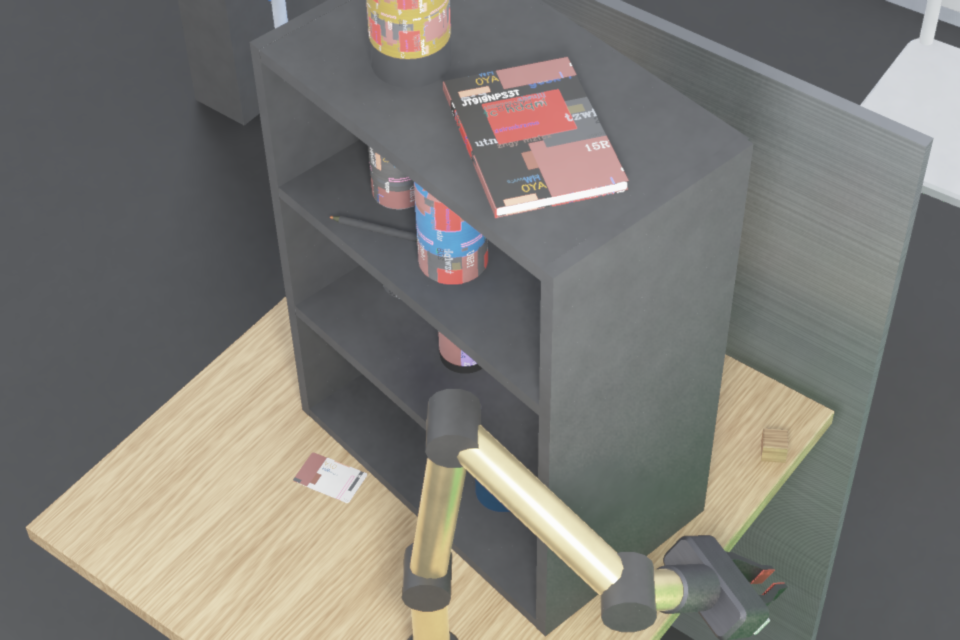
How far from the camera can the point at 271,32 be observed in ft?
6.411

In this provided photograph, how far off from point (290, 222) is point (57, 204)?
6.604ft

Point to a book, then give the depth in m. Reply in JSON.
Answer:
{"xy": [534, 137], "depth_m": 1.812}

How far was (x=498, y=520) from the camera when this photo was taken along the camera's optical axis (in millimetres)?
2269

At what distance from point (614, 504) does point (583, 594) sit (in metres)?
0.154

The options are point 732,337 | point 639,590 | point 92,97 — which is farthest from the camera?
point 92,97

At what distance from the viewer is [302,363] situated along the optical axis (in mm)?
2328

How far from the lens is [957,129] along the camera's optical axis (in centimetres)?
345.0

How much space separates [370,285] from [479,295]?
33.3 centimetres

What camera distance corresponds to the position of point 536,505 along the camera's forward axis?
1.767m

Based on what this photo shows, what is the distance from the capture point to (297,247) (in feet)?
7.154

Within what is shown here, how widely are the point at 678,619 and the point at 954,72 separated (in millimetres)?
1268

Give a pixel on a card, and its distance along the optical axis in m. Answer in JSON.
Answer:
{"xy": [330, 477], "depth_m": 2.341}

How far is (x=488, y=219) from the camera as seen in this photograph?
5.740 ft

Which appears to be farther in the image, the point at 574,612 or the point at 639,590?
the point at 574,612

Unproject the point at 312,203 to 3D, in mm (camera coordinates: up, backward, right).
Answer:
(138, -2070, -198)

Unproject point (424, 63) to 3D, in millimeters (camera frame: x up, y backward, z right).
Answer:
(274, -1867, -59)

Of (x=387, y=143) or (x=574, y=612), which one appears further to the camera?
(x=574, y=612)

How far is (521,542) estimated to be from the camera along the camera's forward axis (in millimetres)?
2245
